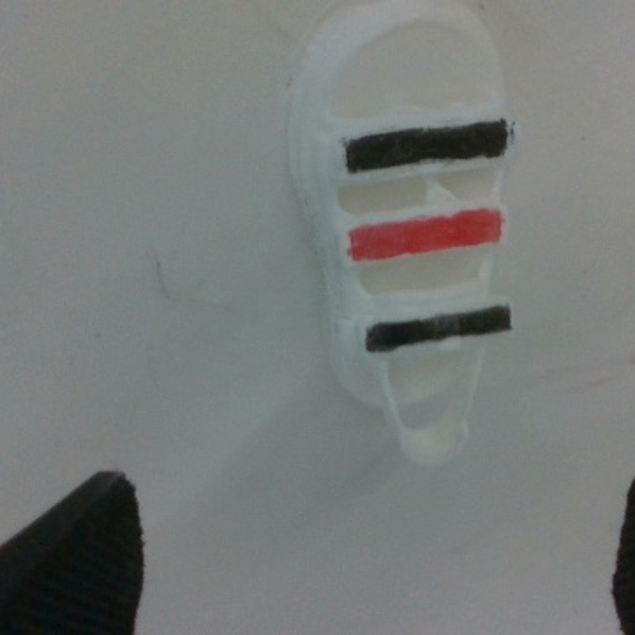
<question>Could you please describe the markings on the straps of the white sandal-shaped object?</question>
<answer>Black, red and black stripes</answer>
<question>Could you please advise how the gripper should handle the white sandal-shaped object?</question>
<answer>Grip it gently across the sides of its sole, taking care not to bend or snag the thin straps.</answer>
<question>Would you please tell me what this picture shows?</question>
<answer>A small white sandal-shaped object with coloured straps lies on a plain pale surface, with the dark tips of a gripper visible at the lower edges.</answer>
<question>Say how far the tool tip is from the shoe at (403, 223). Tell me briefly.</question>
<answer>About 90mm.</answer>
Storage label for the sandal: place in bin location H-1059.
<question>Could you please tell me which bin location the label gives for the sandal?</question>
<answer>H-1059</answer>
